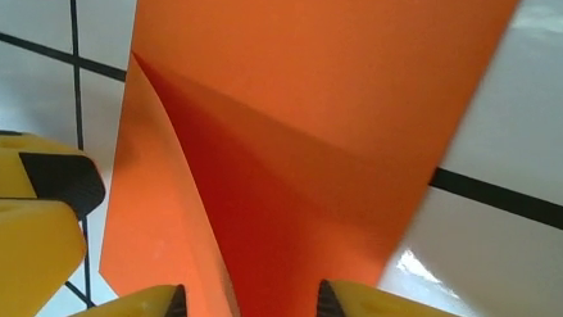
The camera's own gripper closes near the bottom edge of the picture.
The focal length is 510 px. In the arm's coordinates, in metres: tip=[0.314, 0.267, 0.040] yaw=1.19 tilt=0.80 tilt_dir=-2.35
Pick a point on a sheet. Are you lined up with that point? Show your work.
Sheet: at (345, 1)
Going straight down, the gripper lands at: (343, 256)
Error right in the picture ≈ 0.001 m
Error up in the picture ≈ 0.056 m
Picture right, in the arm's axes = (cos(yaw), sin(yaw)) = (cos(1.19), sin(1.19)) = (0.372, 0.928)
Picture up, in the arm's axes = (-sin(yaw), cos(yaw)) = (-0.928, 0.372)
Move = error right * picture right + error up * picture up = 0.001 * (0.372, 0.928) + 0.056 * (-0.928, 0.372) = (-0.052, 0.022) m
New position = tip + move = (0.314, 0.267) + (-0.052, 0.022) = (0.262, 0.289) m
Distance to move = sqrt((-0.052)^2 + 0.022^2) = 0.056 m
Lined up (within 0.02 m)? 0.056 >= 0.02, so no
